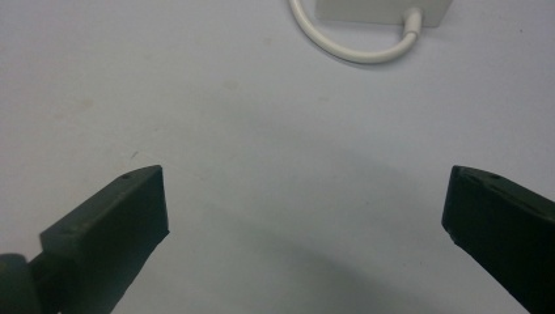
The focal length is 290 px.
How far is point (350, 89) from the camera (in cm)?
17.6
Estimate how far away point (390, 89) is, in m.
0.17
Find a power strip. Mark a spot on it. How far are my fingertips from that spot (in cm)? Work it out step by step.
Where the fingertips would meet: pixel (299, 173), depth ≈ 11.2 cm
Power strip: pixel (346, 13), depth ≈ 19.3 cm
Ahead = object depth - fingertip depth = 19.3 - 11.2 = 8.1 cm
Right of the fingertips ≈ 3.8 cm
Down from the fingertips ≈ -10.4 cm
Straight-line distance = √(ahead² + right² + down²) = √(8.1² + 3.8² + (-10.4)²) = 13.7 cm
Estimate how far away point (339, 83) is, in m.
0.18
